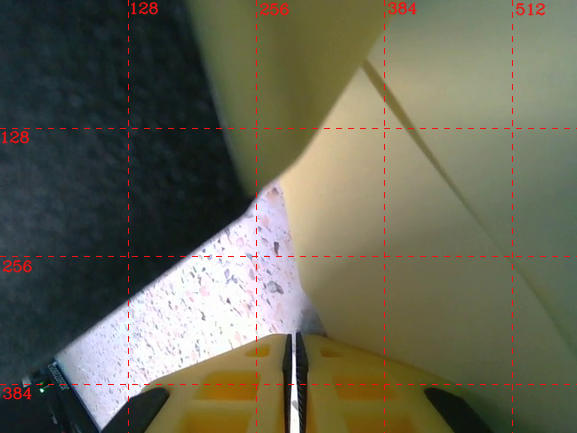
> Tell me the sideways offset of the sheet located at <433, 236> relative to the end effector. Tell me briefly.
Estimate: 25 mm right.
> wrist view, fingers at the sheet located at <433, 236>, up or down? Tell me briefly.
Shift up.
